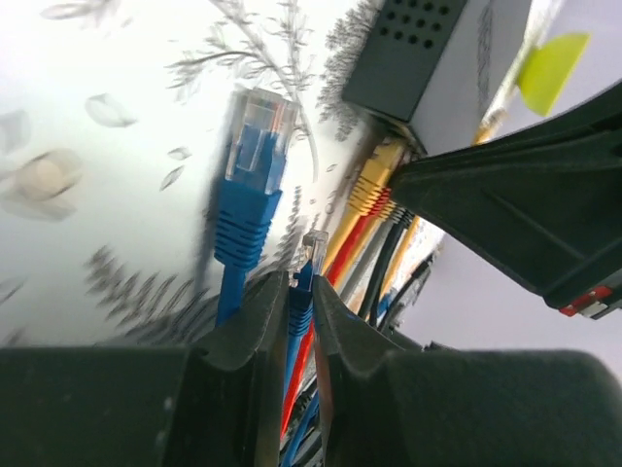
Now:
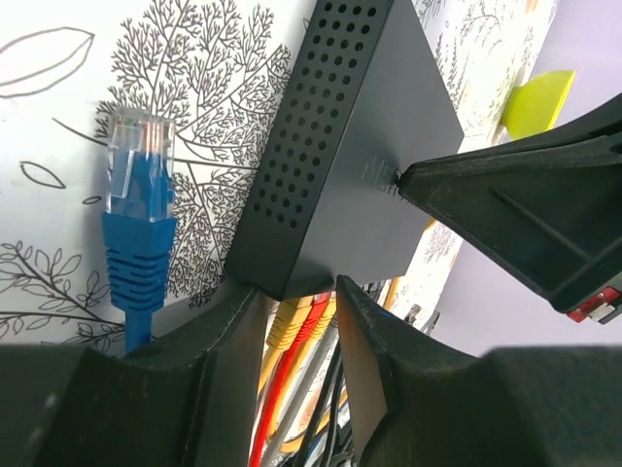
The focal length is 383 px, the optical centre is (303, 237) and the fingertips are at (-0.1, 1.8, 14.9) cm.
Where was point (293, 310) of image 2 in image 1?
[381, 170]
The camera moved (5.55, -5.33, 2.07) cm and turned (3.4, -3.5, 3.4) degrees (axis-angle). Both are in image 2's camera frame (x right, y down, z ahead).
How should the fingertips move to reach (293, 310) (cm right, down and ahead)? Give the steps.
In image 1: (381, 170)
Lens distortion: small
Without the rotation = (381, 170) rotated by (-3.4, 3.5, -3.4) degrees = (401, 187)
Disparity in y = 187 - 310 = -123 px
Pixels from centre = 187 - 237 = -50 px
Depth = (focal length × move down - pixels from centre × move ahead) / disparity = (383 × (-5.33) - (-50) × 2.07) / (-123) = (-2041.39 - (-103.5)) / (-123) = -1937.89 / (-123) = 15.8 cm
Right of the camera = (x - centre x) × depth / focal length = (293 - 303) × 15.8 / 383 = -0.4 cm
Down from the camera = (y - centre y) × depth / focal length = (310 - 237) × 15.8 / 383 = 3.0 cm
Offset = (right, down, depth) - fingertips = (-0.4, 3.0, 15.8) - (-0.1, 1.8, 14.9) = (-0.3, 1.2, 0.9) cm
Would the fingertips close on that exact spot? maybe
